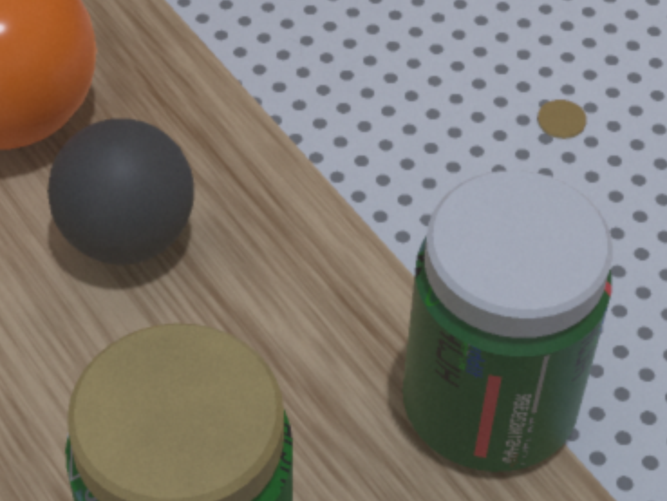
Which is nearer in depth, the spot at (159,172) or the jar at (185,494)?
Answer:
The jar at (185,494).
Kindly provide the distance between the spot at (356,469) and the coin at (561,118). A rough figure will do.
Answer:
190 millimetres.
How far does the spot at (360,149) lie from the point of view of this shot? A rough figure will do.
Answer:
693 millimetres.
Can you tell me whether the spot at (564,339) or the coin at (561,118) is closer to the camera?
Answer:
The spot at (564,339).
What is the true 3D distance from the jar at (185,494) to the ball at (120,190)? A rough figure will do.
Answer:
210 millimetres.
